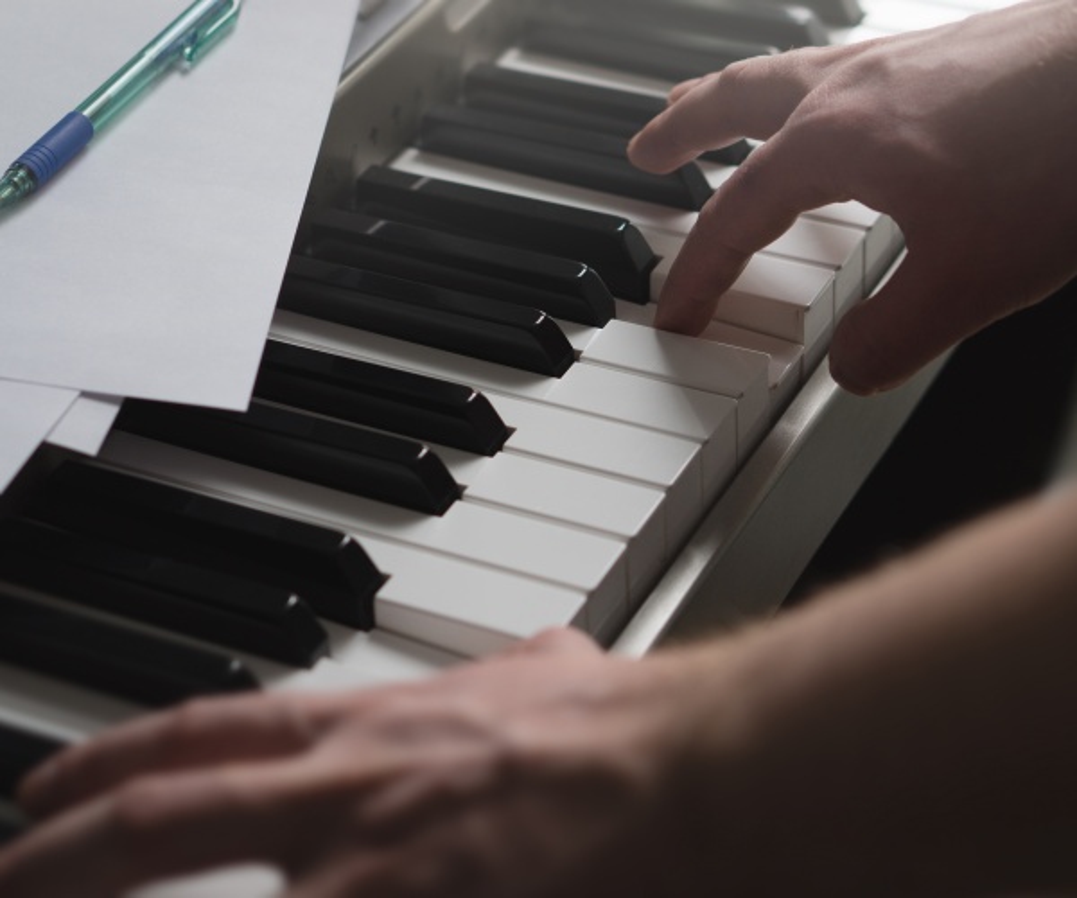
the white piano key at pixel x=408, y=527 depth (from camera): 0.58m
line length the white piano key at pixel x=408, y=527 to the black piano key at pixel x=214, y=537: 0.04m
